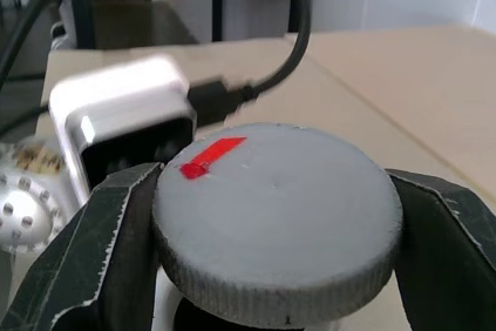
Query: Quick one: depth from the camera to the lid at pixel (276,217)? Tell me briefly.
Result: Roughly 8.6 cm from the viewpoint.
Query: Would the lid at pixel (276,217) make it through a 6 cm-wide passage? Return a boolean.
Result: True
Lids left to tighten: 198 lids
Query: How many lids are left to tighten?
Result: 198 lids
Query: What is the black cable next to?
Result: The black cable is plugged into a white and black device on the table.
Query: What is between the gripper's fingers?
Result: A round grey lid with a ridged edge is between the gripper's fingers.
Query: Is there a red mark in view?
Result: Yes, there is.
